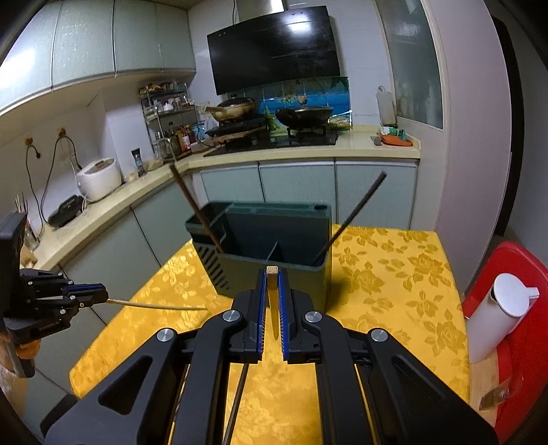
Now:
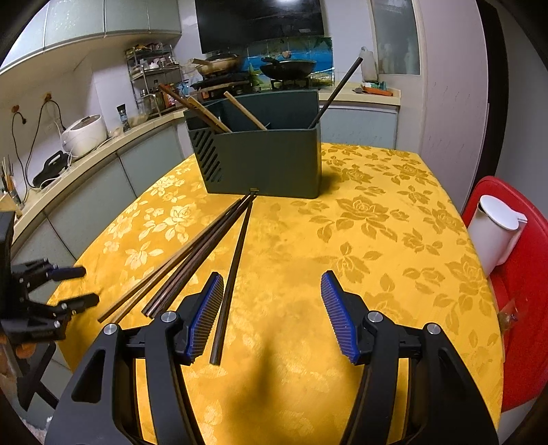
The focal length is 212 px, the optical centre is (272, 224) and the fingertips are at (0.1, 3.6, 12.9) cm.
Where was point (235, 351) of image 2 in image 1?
out of view
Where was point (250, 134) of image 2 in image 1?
[255, 263]
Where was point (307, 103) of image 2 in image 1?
[316, 227]
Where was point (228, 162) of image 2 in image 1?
[234, 279]
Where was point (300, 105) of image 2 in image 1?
[309, 228]
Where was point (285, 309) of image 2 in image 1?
[279, 431]
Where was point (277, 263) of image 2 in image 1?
[277, 391]
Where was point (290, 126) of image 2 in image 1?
[297, 254]
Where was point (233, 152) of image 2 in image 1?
[239, 273]
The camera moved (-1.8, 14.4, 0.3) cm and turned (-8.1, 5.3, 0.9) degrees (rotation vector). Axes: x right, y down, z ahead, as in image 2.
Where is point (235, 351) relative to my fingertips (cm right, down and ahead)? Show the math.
Same point in image 1: out of view, so can't triangulate
Depth by eye ≈ 16.3 cm
Right of the camera ≈ -3.3 cm
Down from the camera ≈ 11.3 cm
From the fingertips = (right, down, depth) − fingertips = (-3.3, 11.3, 16.3) − (0.1, 3.6, 12.9) = (-3.4, 7.7, 3.4) cm
Between the fingers? no
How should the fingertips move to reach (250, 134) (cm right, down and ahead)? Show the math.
Same point in image 1: (255, 263)
Lens distortion: too large to triangulate
Depth by eye ≈ 28.5 cm
Right of the camera ≈ -3.1 cm
Down from the camera ≈ -13.1 cm
From the fingertips = (right, down, depth) − fingertips = (-3.1, -13.1, 28.5) − (0.1, 3.6, 12.9) = (-3.2, -16.7, 15.6) cm
Between the fingers? no
